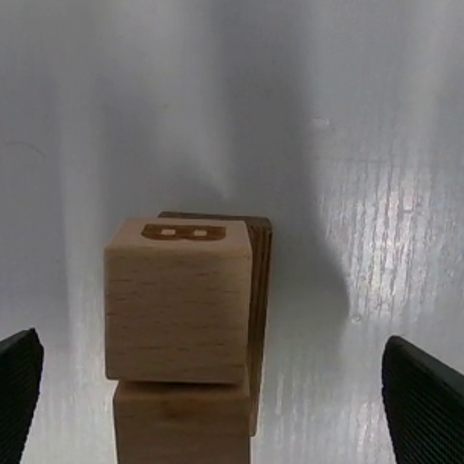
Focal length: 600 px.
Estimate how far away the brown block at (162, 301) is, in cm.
12.2
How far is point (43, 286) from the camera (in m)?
0.17
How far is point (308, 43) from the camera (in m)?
0.15
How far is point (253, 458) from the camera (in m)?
0.18
